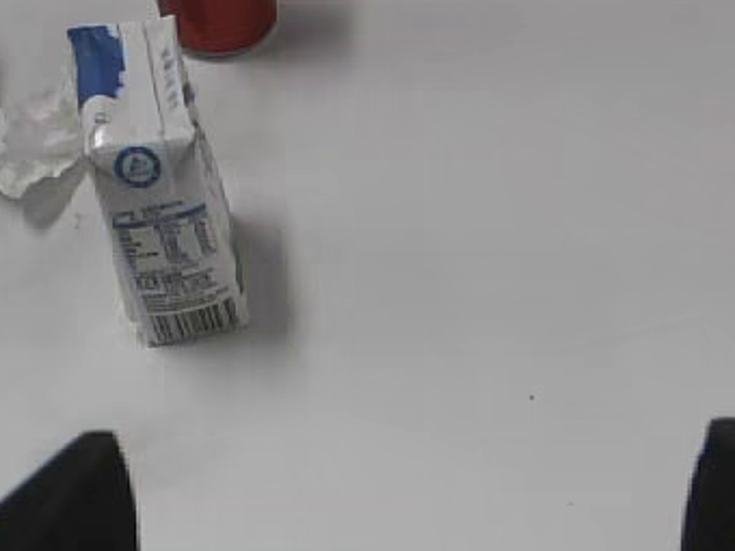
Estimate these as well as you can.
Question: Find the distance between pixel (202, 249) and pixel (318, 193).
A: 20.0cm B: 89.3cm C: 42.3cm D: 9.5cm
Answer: D: 9.5cm

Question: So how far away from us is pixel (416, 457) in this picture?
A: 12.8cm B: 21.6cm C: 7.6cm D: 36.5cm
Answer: D: 36.5cm

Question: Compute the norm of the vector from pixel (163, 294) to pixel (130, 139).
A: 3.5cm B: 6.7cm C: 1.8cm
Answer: B: 6.7cm

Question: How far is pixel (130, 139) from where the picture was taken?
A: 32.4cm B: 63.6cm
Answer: A: 32.4cm

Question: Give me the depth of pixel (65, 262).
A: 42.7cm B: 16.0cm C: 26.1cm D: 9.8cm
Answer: A: 42.7cm

